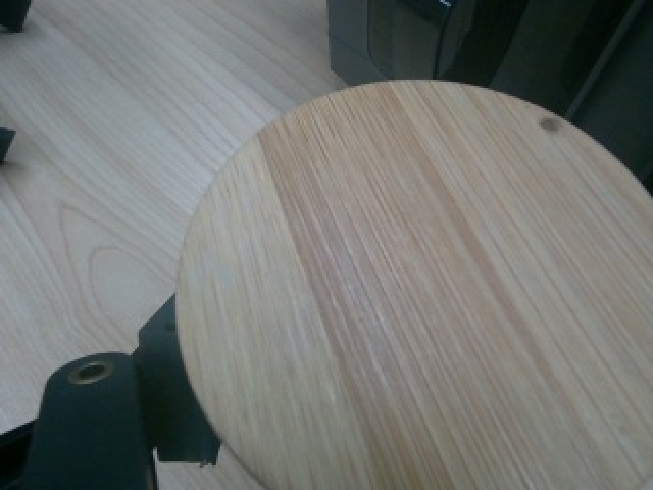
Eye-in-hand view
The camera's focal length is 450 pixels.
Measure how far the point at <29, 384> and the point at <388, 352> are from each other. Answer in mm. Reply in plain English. approx 146 mm
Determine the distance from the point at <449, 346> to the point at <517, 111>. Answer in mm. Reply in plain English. I'd say 46 mm.
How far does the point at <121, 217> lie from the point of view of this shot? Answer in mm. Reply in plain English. It's roughly 185 mm from the lens.
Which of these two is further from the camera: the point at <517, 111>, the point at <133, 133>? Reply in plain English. the point at <133, 133>
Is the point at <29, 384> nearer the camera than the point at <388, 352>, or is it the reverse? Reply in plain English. The closer one is the point at <388, 352>.
